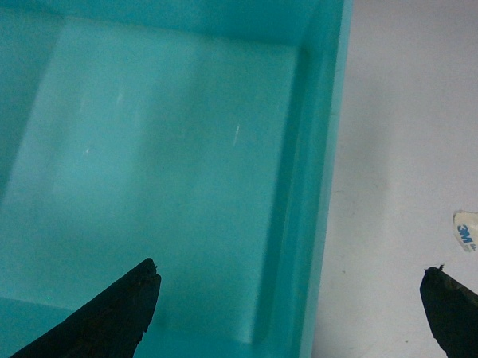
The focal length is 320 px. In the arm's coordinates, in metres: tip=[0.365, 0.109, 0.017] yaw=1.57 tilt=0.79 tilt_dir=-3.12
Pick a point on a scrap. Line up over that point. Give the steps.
Scrap: pixel (476, 228)
Spot straight below the gripper: (279, 276)
Gap right in the picture ≈ 0.135 m
Gap up in the picture ≈ 0.034 m
Picture right, in the arm's axes = (cos(yaw), sin(yaw)) = (cos(1.57), sin(1.57)) = (0.001, 1.000)
Picture up, in the arm's axes = (-sin(yaw), cos(yaw)) = (-1.000, 0.001)
Move = gap right · picture right + gap up · picture up = 0.135 · (0.001, 1.000) + 0.034 · (-1.000, 0.001) = (-0.034, 0.135) m
Goal = tip + move = (0.365, 0.109) + (-0.034, 0.135) = (0.331, 0.244) m
Length of the move = √((-0.034)² + 0.135²) = 0.139 m
Lined up before the move (within 0.02 m)? 0.139 ≥ 0.02, so no
